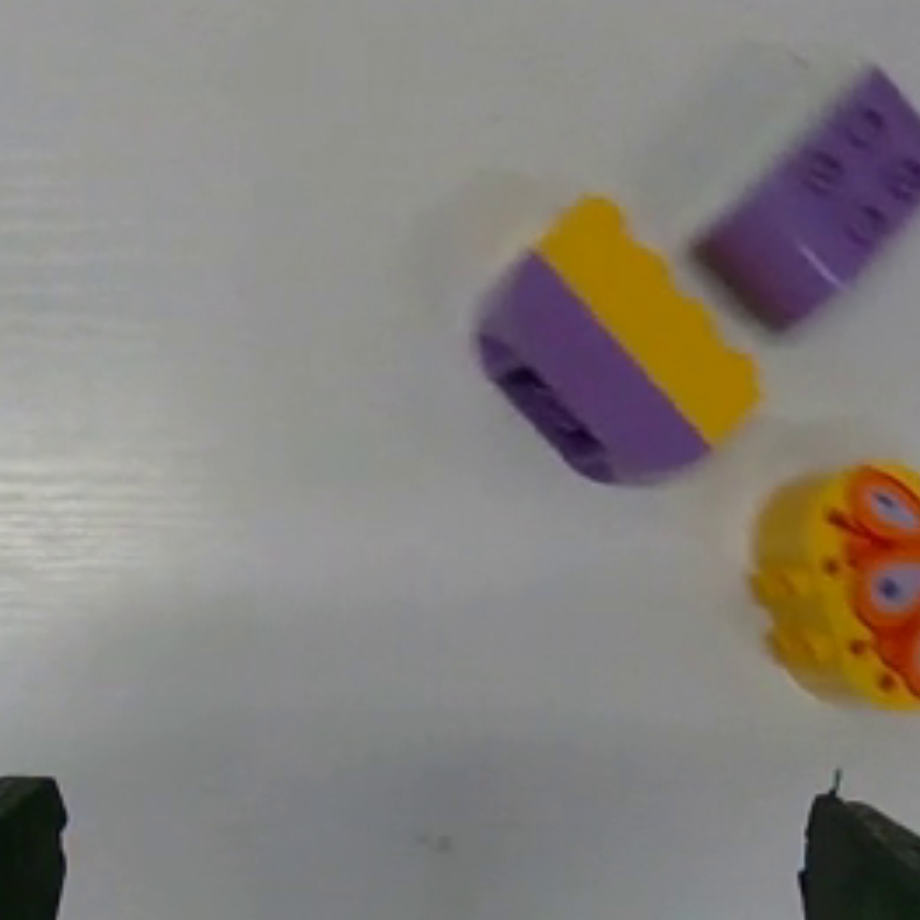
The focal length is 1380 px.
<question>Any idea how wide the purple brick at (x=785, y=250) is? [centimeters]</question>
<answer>About 3.2 cm.</answer>
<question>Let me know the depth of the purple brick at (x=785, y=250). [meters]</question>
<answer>About 0.322 m.</answer>
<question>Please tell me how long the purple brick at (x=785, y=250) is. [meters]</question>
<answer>About 0.059 m.</answer>
